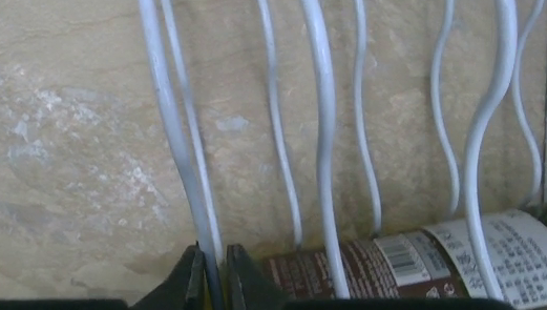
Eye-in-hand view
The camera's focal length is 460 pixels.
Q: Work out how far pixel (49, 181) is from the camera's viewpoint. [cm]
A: roughly 21.9 cm
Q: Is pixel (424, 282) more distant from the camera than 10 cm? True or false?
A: true
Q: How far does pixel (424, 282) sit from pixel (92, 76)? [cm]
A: roughly 17.1 cm
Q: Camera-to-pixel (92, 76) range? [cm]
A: roughly 20.5 cm
